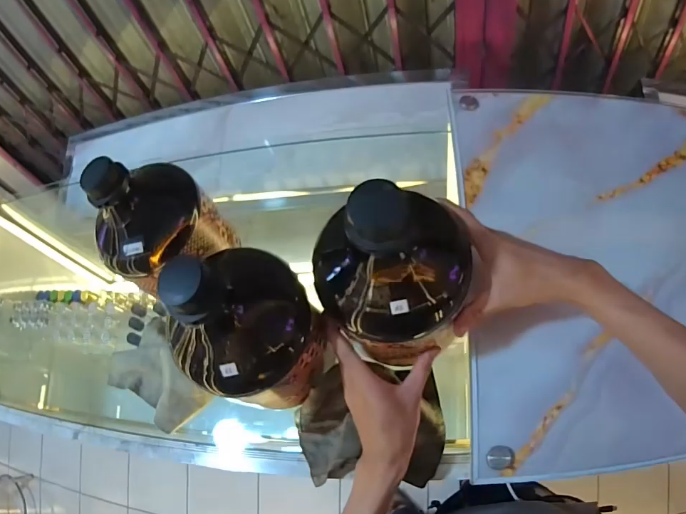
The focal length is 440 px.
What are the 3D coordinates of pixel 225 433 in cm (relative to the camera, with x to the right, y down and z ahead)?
(-61.8, 89.8, 207.8)

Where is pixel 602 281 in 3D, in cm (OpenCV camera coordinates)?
(24.2, 2.0, 35.9)

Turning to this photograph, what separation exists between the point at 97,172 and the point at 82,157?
891 mm

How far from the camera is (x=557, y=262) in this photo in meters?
0.371

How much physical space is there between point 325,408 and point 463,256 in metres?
0.246

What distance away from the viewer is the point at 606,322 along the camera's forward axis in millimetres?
348

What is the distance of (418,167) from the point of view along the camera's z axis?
98.4cm

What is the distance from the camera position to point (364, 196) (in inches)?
12.41

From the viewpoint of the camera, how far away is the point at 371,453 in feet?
1.304

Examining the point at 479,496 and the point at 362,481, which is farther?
the point at 479,496

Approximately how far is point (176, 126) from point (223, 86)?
0.331 metres

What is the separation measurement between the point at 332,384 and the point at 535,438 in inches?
9.27

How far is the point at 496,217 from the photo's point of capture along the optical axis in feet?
1.712

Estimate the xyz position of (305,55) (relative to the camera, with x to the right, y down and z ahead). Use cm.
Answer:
(-11.4, -59.0, 118.2)

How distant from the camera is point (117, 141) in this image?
3.473 feet

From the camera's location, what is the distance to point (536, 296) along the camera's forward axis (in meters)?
0.380

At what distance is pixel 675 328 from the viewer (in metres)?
0.311

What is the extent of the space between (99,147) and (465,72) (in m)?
1.033

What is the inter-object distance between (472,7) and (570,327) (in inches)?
32.87
